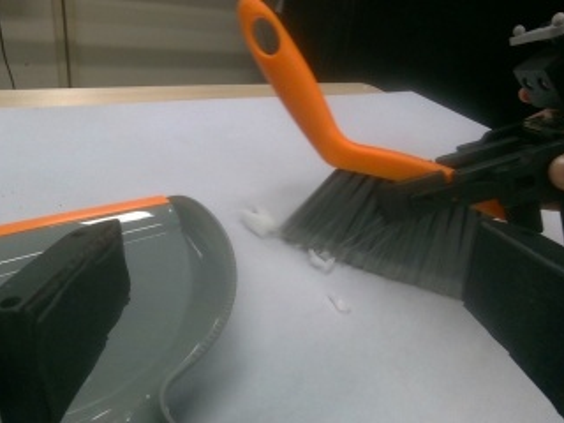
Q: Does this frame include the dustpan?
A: yes
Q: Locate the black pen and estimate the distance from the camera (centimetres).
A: no black pen visible
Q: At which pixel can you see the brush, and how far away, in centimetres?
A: (378, 219), 25.6 centimetres
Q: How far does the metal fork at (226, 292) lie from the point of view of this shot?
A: metal fork not visible
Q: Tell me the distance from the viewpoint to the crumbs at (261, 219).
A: 28.2 centimetres
